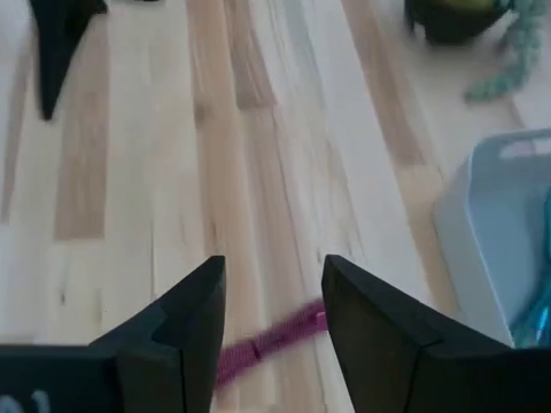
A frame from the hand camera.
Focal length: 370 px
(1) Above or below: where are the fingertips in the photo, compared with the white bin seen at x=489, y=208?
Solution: below
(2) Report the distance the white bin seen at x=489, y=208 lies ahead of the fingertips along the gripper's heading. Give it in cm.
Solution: 19.4
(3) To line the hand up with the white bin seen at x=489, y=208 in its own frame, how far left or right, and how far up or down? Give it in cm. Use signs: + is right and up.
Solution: [19.7, -5.3]
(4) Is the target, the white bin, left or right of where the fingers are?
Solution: right
